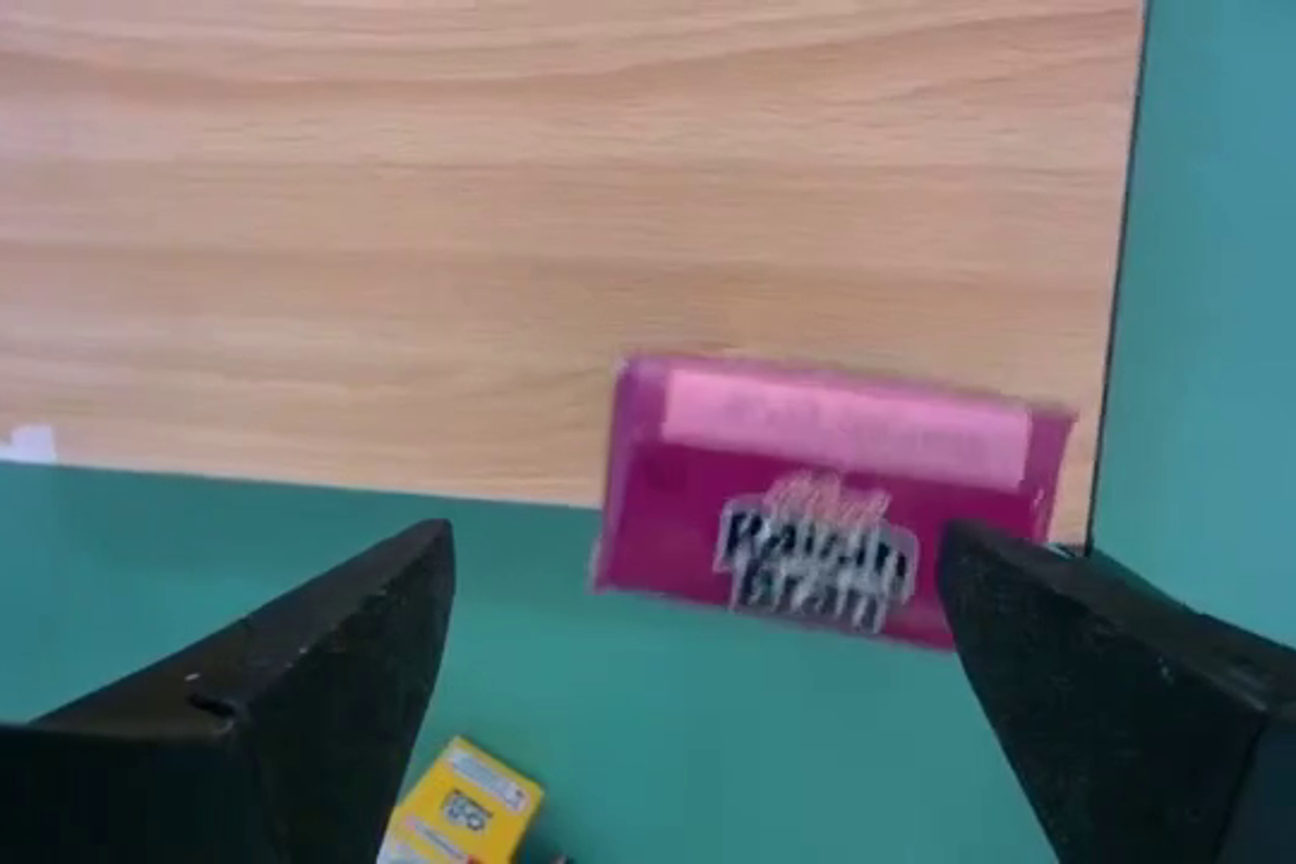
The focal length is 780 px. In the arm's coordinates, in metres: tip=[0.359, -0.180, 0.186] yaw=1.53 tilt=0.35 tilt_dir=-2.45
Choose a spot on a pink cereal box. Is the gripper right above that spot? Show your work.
Pink cereal box: at (834, 500)
Where the gripper would land: (731, 536)
Offset right in the image ≈ 0.016 m
Offset up in the image ≈ 0.007 m
Image right, in the arm's axes = (cos(yaw), sin(yaw)) = (cos(1.53), sin(1.53)) = (0.041, 0.999)
Image up, in the arm's axes = (-sin(yaw), cos(yaw)) = (-0.999, 0.041)
Move = offset right × image right + offset up × image up = 0.016 × (0.041, 0.999) + 0.007 × (-0.999, 0.041) = (-0.006, 0.016) m
Goal = tip + move = (0.359, -0.180) + (-0.006, 0.016) = (0.353, -0.164) m
Length of the move = √((-0.006)² + 0.016²) = 0.017 m
Lined up (within 0.02 m)? 0.017 < 0.02, so yes
